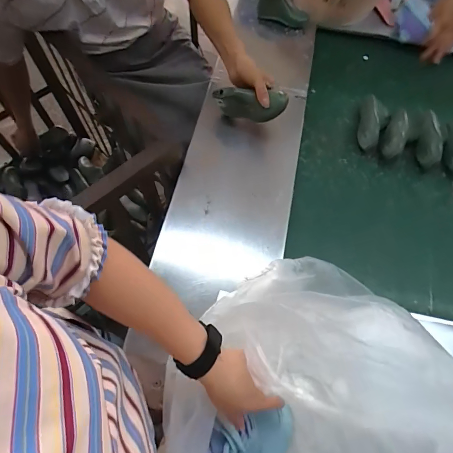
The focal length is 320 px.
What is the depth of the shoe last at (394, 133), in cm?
75.9
